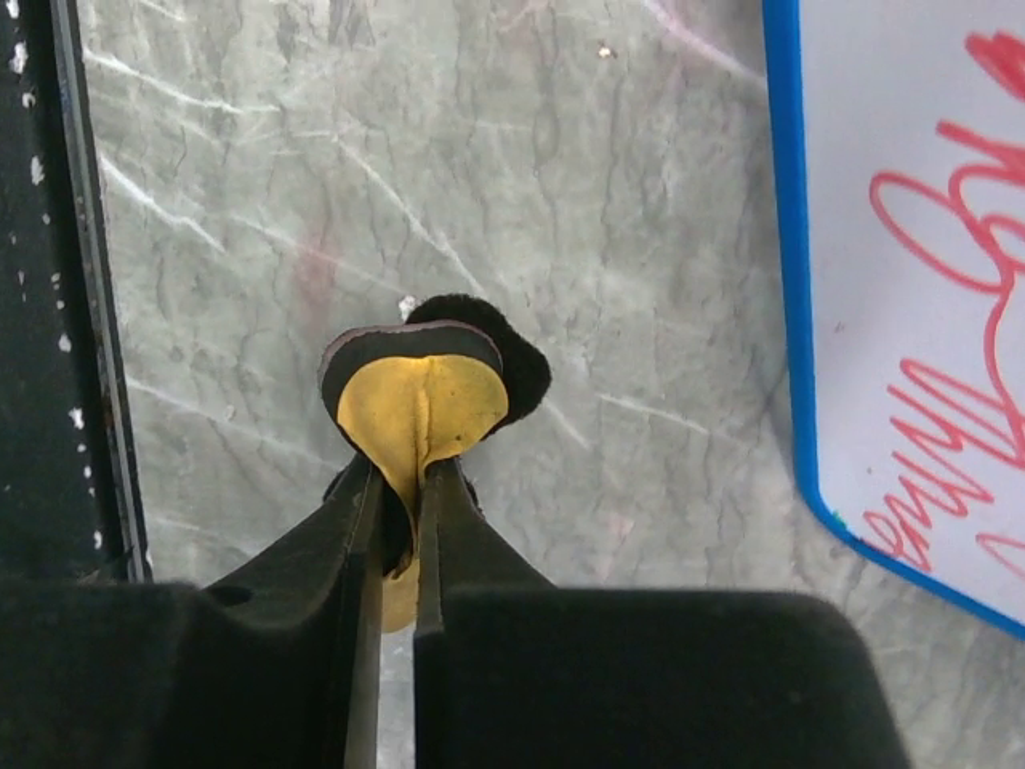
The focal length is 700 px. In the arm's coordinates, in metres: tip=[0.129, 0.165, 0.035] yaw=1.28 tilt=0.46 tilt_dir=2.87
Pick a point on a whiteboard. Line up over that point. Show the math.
Whiteboard: pixel (939, 95)
Where the gripper would land: (414, 409)
Error right in the image ≈ 0.079 m
Error up in the image ≈ 0.075 m
Image right, in the arm's axes = (cos(yaw), sin(yaw)) = (cos(1.28), sin(1.28)) = (0.287, 0.958)
Image up, in the arm's axes = (-sin(yaw), cos(yaw)) = (-0.958, 0.287)
Move = error right × image right + error up × image up = 0.079 × (0.287, 0.958) + 0.075 × (-0.958, 0.287) = (-0.049, 0.097) m
Goal = tip + move = (0.129, 0.165) + (-0.049, 0.097) = (0.080, 0.262) m
Distance to move = √((-0.049)² + 0.097²) = 0.109 m
Lined up to begin with (within 0.02 m)? 0.109 ≥ 0.02, so no
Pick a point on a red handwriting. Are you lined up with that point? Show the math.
Red handwriting: pixel (972, 415)
Where the gripper would land: (414, 409)
Error right in the image ≈ 0.108 m
Error up in the image ≈ 0.018 m
Image right, in the arm's axes = (cos(yaw), sin(yaw)) = (cos(1.28), sin(1.28)) = (0.287, 0.958)
Image up, in the arm's axes = (-sin(yaw), cos(yaw)) = (-0.958, 0.287)
Move = error right × image right + error up × image up = 0.108 × (0.287, 0.958) + 0.018 × (-0.958, 0.287) = (0.014, 0.109) m
Goal = tip + move = (0.129, 0.165) + (0.014, 0.109) = (0.143, 0.274) m
Distance to move = √(0.014² + 0.109²) = 0.110 m
Lined up (within 0.02 m)? 0.110 ≥ 0.02, so no
